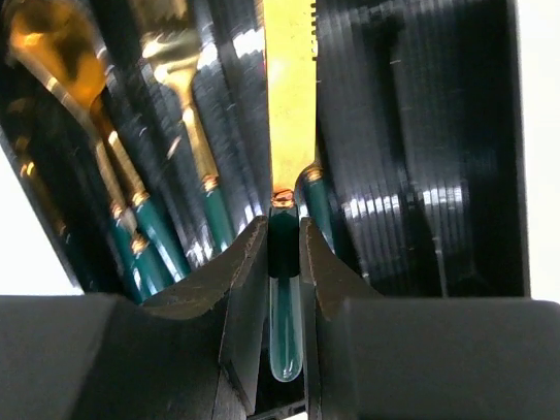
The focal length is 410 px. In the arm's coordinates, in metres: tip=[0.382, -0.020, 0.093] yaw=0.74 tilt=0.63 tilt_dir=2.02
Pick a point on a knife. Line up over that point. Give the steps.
Knife: pixel (289, 63)
Going straight down, the gripper lands at: (284, 225)
Offset right in the image ≈ 0.000 m
Offset up in the image ≈ 0.057 m
Image right, in the arm's axes = (cos(yaw), sin(yaw)) = (cos(0.74), sin(0.74)) = (0.738, 0.674)
Image up, in the arm's axes = (-sin(yaw), cos(yaw)) = (-0.674, 0.738)
Move = offset right × image right + offset up × image up = 0.000 × (0.738, 0.674) + 0.057 × (-0.674, 0.738) = (-0.038, 0.042) m
Goal = tip + move = (0.382, -0.020) + (-0.038, 0.042) = (0.344, 0.022) m
Distance to move = √((-0.038)² + 0.042²) = 0.057 m
Lined up before moving (within 0.02 m)? 0.057 ≥ 0.02, so no
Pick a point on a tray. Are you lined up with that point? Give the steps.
Tray: pixel (445, 135)
Going straight down, the gripper lands at: (284, 225)
Offset right in the image ≈ 0.106 m
Offset up in the image ≈ 0.017 m
Image right, in the arm's axes = (cos(yaw), sin(yaw)) = (cos(0.74), sin(0.74)) = (0.738, 0.674)
Image up, in the arm's axes = (-sin(yaw), cos(yaw)) = (-0.674, 0.738)
Move = offset right × image right + offset up × image up = 0.106 × (0.738, 0.674) + 0.017 × (-0.674, 0.738) = (0.067, 0.084) m
Goal = tip + move = (0.382, -0.020) + (0.067, 0.084) = (0.449, 0.064) m
Distance to move = √(0.067² + 0.084²) = 0.107 m
Lined up (within 0.02 m)? 0.107 ≥ 0.02, so no
